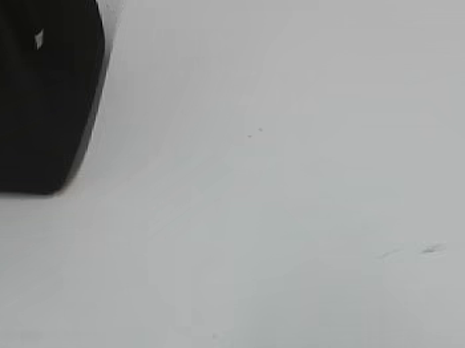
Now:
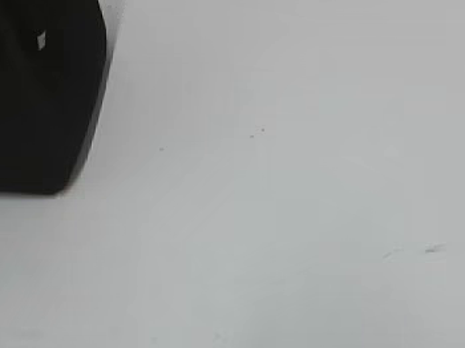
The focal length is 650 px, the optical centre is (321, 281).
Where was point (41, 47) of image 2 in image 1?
[39, 46]
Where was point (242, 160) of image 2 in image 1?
[240, 159]
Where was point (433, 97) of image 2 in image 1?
[432, 97]
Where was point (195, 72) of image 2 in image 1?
[194, 72]
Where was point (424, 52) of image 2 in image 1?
[423, 52]
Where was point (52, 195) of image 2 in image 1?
[49, 195]
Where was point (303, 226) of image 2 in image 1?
[302, 226]
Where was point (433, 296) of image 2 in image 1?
[432, 297]
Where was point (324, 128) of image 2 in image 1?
[323, 128]
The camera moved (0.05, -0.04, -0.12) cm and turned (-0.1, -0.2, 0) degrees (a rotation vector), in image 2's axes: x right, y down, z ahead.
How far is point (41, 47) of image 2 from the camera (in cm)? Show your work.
Same point in image 1: (39, 46)
Lens distortion: small
Without the rotation = (39, 46) rotated by (0.1, 0.2, 0) degrees = (42, 45)
Parallax in y = 45 − 47 = -2 px, too small to triangulate
Estimated depth ≈ 37.2 cm
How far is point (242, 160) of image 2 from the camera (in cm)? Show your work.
Same point in image 1: (240, 159)
Lens distortion: small
Without the rotation = (240, 159) rotated by (0.1, 0.2, 0) degrees = (242, 158)
Parallax in y = 158 − 160 = -2 px, too small to triangulate
Estimated depth ≈ 43.8 cm
